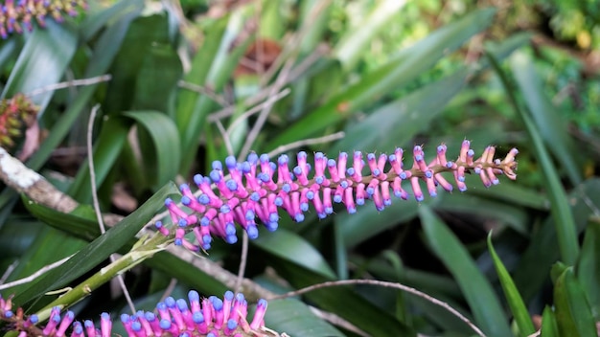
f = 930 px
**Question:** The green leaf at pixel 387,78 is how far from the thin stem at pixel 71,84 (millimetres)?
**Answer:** ~288 millimetres

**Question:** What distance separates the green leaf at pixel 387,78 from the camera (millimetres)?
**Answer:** ~800 millimetres

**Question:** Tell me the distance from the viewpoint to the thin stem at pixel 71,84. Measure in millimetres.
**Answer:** ~629 millimetres

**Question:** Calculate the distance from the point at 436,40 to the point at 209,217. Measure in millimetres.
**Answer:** ~423 millimetres

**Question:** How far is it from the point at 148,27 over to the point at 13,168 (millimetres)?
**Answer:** ~173 millimetres

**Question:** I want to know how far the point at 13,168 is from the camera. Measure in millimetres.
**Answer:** ~557 millimetres

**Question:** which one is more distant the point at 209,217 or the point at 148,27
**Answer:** The point at 148,27

